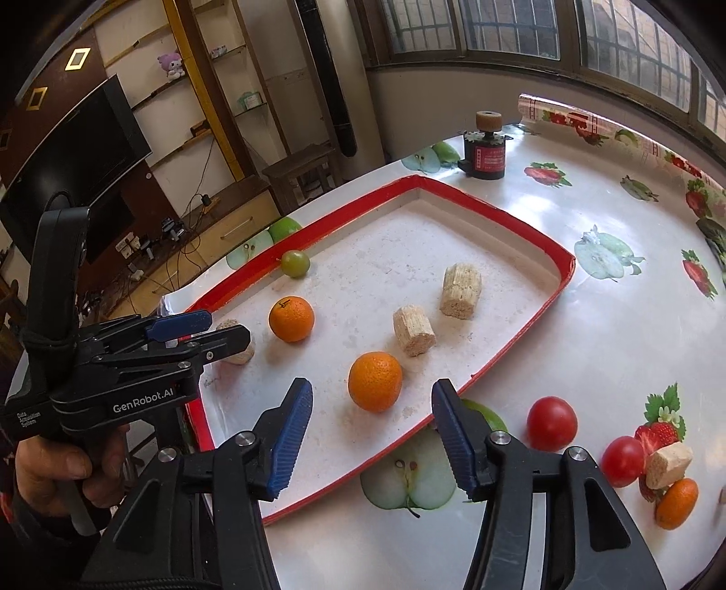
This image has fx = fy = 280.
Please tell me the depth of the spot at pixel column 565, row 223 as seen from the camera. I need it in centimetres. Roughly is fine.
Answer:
24 centimetres
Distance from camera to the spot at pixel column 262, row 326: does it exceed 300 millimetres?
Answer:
no
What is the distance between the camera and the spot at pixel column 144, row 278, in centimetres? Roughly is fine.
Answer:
126 centimetres
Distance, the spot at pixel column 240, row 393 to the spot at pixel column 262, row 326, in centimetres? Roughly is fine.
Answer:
6 centimetres
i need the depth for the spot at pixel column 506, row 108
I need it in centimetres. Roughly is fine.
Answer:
102 centimetres
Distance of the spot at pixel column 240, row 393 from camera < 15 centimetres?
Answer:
no
